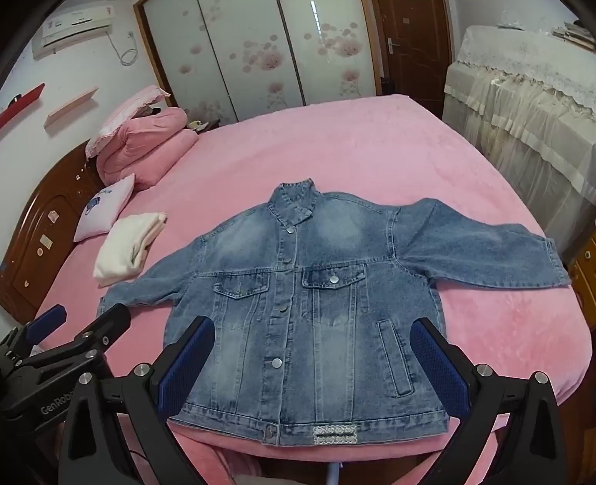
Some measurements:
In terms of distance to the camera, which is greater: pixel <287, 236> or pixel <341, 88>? pixel <341, 88>
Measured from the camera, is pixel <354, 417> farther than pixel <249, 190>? No
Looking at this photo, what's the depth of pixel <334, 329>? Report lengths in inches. 16.5
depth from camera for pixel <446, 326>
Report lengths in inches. 14.1
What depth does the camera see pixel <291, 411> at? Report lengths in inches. 12.8
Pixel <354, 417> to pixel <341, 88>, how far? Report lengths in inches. 110.2
